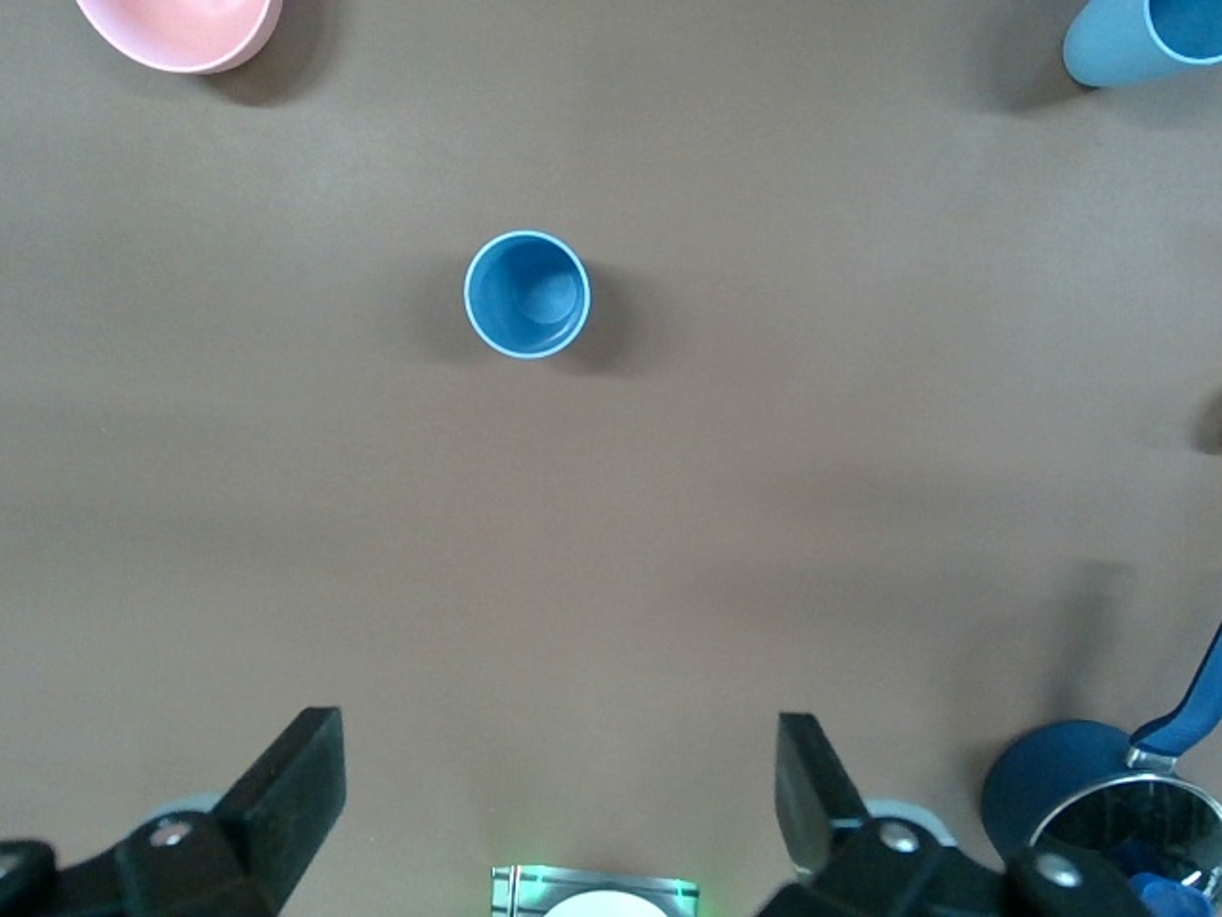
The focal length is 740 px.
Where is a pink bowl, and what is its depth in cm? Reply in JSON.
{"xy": [182, 29], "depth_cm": 50.7}
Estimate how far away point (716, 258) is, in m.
0.556
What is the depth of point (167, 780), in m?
0.679
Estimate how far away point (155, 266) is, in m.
0.564
